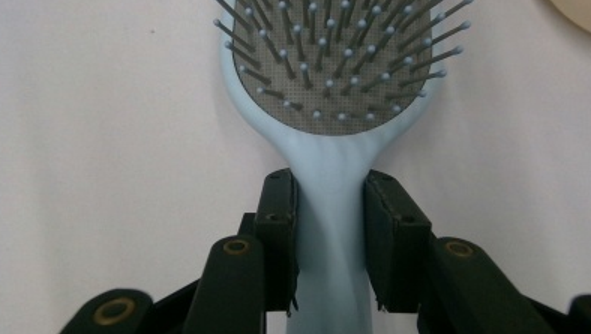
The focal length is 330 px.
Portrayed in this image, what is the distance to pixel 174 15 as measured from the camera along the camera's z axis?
0.124 meters

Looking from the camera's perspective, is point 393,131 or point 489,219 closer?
point 393,131

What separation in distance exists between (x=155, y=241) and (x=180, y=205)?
0.051 feet

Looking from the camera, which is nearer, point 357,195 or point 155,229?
point 357,195

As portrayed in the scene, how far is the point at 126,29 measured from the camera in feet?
0.408

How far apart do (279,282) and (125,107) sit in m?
0.093

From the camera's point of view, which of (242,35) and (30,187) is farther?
(30,187)

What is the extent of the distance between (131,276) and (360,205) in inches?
3.40

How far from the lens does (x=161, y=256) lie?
0.380ft

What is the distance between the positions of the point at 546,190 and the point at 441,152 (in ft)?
0.132

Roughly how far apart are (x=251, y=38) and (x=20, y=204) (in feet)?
0.353

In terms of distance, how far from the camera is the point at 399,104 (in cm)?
8.3

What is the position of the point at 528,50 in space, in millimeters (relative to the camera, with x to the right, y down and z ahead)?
(88, -44, 122)

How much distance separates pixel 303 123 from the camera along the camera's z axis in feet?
0.275

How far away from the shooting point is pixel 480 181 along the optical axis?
11.7cm

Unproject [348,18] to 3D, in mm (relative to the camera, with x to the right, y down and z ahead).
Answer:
(13, -35, 77)

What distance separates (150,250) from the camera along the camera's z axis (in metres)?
0.116

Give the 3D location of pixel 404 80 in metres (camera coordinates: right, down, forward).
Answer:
(0.027, -0.022, 0.082)

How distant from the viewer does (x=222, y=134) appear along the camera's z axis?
120 millimetres

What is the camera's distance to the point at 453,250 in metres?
0.064

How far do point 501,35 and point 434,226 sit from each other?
0.077 meters
